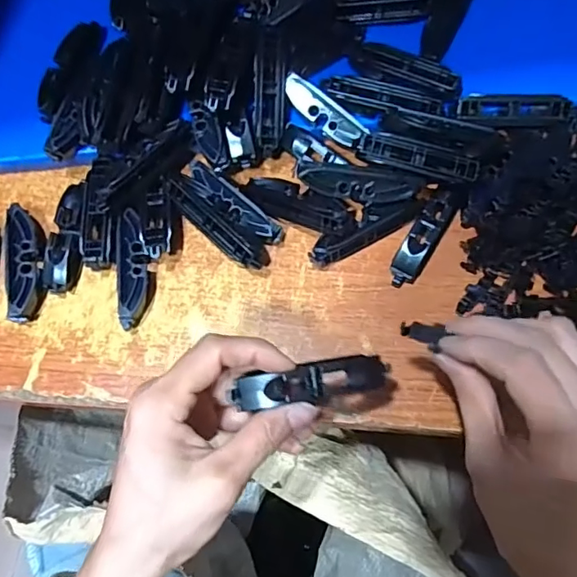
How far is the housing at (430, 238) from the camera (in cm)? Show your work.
Edges: (453, 188), (395, 287)
Physical size ≈ 7.3 cm
Size in the image = √((453 − 395)² + (287 − 188)²) = 115 px
Focal length ≈ 530 px
Distance = focal length × physical size / size in the image = 530 × 7.3 / 115 = 33.6 cm
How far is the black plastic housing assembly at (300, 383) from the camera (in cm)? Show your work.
Edges: (229, 397), (389, 370)
Physical size ≈ 7.9 cm
Size in the image = √((389 − 229)² + (397 − 370)²) = 162 px
Distance = focal length × physical size / size in the image = 530 × 7.9 / 162 = 25.8 cm
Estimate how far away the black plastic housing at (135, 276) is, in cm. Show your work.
Edges: (130, 207), (134, 327)
Physical size ≈ 7.7 cm
Size in the image = √((134 − 130)² + (327 − 207)²) = 120 px
Distance = focal length × physical size / size in the image = 530 × 7.7 / 120 = 34.0 cm
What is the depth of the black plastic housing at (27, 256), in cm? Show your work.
Edges: (19, 205), (19, 323)
Physical size ≈ 7.7 cm
Size in the image = 323 − 205 = 118 px
Distance = focal length × physical size / size in the image = 530 × 7.7 / 118 = 34.6 cm
